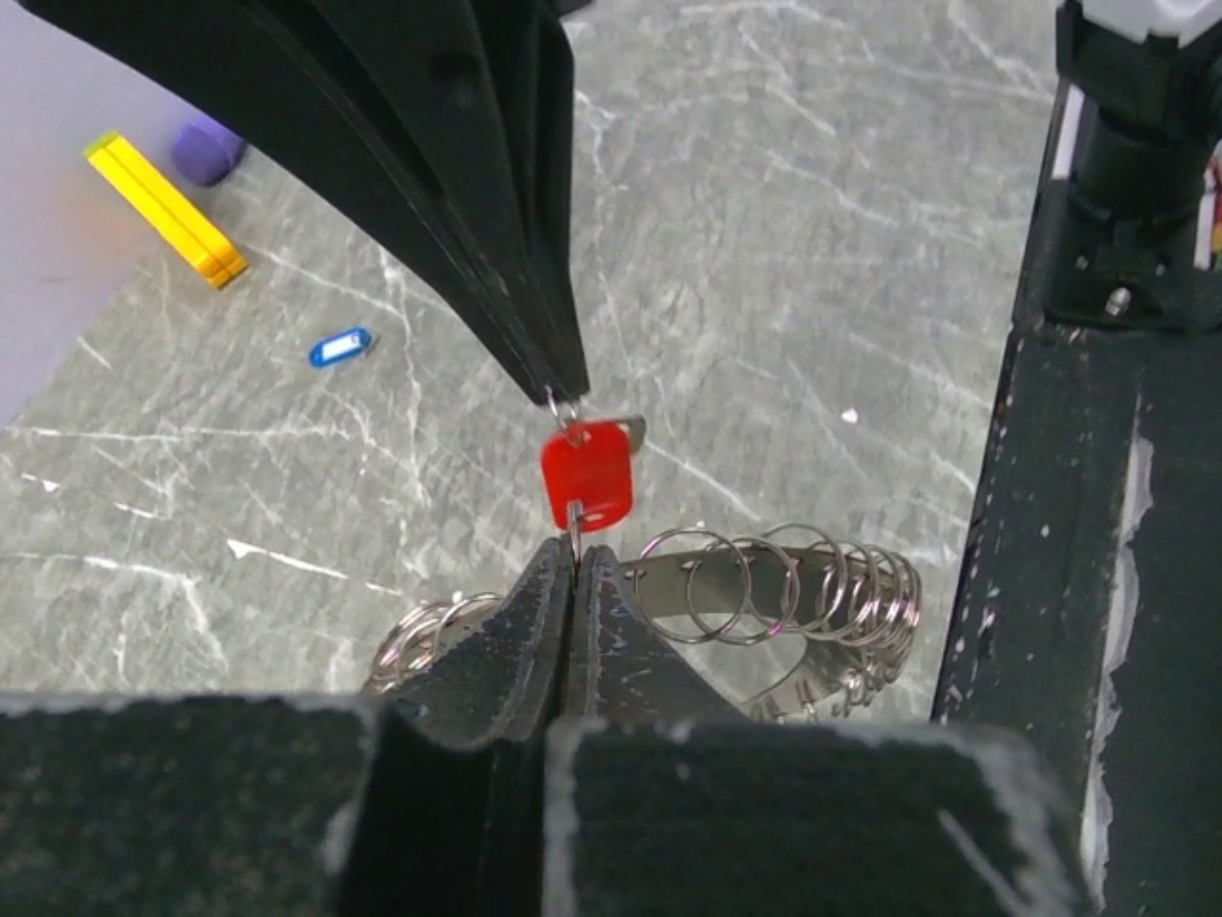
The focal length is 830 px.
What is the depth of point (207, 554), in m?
0.532
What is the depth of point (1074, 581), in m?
0.387
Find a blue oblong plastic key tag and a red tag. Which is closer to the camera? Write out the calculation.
Blue oblong plastic key tag: at (346, 344), depth ≈ 59.5 cm
Red tag: at (581, 457), depth ≈ 19.0 cm
Depths: 19.0 < 59.5
Closer: red tag
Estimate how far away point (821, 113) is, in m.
0.602
